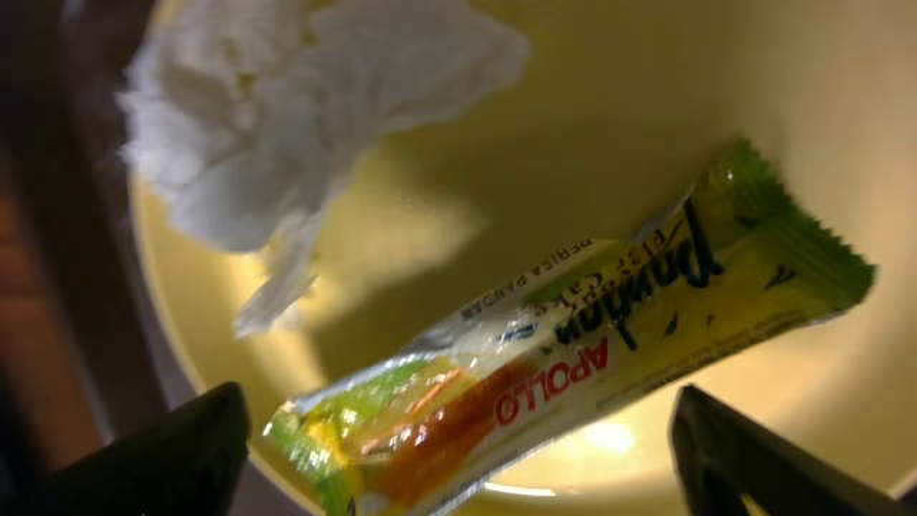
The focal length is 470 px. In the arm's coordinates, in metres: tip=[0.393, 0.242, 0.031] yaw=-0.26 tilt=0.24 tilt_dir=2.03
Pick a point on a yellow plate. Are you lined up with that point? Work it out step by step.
Yellow plate: at (661, 76)
Going straight down, the gripper lands at: (464, 387)
Error right in the picture ≈ 0.041 m
Error up in the picture ≈ 0.071 m
Picture right, in the arm's axes = (cos(yaw), sin(yaw)) = (cos(-0.26), sin(-0.26)) = (0.966, -0.257)
Picture up, in the arm's axes = (-sin(yaw), cos(yaw)) = (0.257, 0.966)
Move = error right · picture right + error up · picture up = 0.041 · (0.966, -0.257) + 0.071 · (0.257, 0.966) = (0.058, 0.058) m
Goal = tip + move = (0.393, 0.242) + (0.058, 0.058) = (0.451, 0.300) m
Distance to move = √(0.058² + 0.058²) = 0.082 m
Lined up (within 0.02 m)? 0.082 ≥ 0.02, so no
